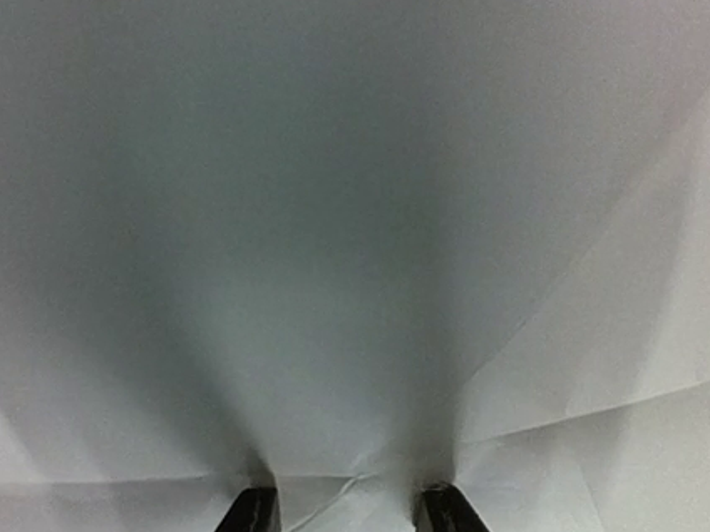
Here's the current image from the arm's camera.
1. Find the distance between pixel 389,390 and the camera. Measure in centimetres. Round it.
around 8 centimeters
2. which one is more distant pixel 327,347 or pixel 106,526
pixel 106,526
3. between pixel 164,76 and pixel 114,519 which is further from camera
pixel 114,519
